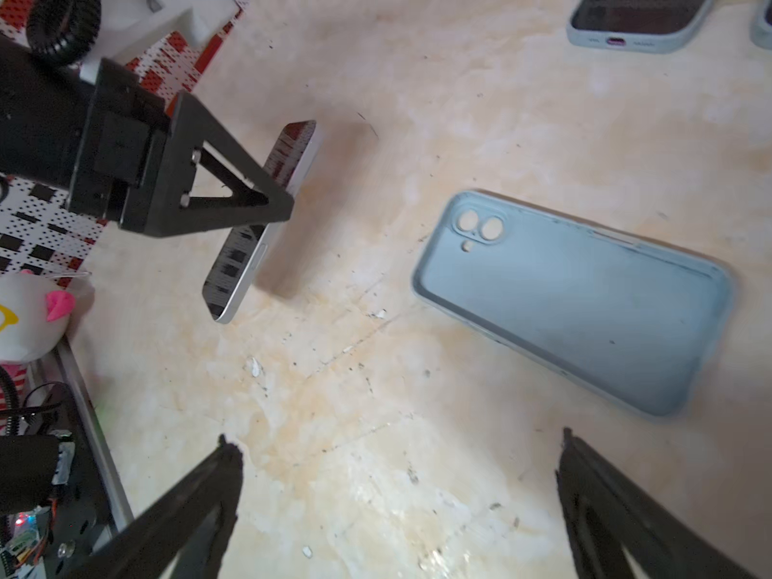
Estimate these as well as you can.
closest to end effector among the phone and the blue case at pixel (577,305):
the blue case
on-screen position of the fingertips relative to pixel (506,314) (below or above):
below
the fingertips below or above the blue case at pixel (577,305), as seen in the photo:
below
